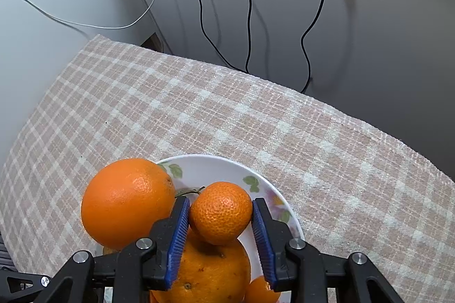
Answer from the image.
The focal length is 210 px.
* **deeper of the checked tablecloth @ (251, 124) and the small mandarin:** the checked tablecloth
* **the kumquat camera range:** 11.6 centimeters
* **which farther the white flowered plate or the large tangerine:** the white flowered plate
* **the small mandarin real width:** 3.1 centimeters
